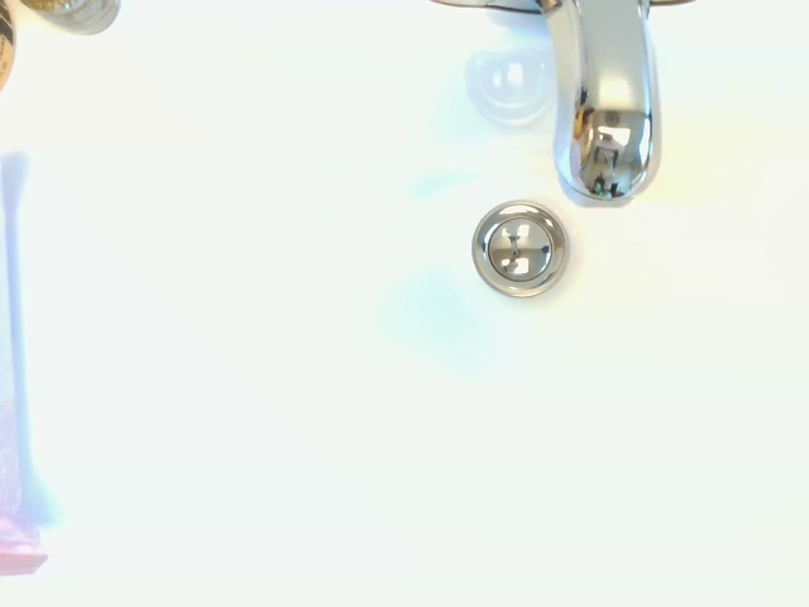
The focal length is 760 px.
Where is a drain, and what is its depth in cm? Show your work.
Location: (518, 248)
Edge pixels: (472, 250), (566, 250)
Size in pixels = 566 - 472 = 94 px
Physical size ≈ 5.8 cm
Depth = focal length × physical size / size in pixels = 760 × 5.8 / 94 = 46.9 cm
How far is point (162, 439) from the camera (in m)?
0.477
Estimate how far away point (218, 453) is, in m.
0.474
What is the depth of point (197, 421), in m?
0.476
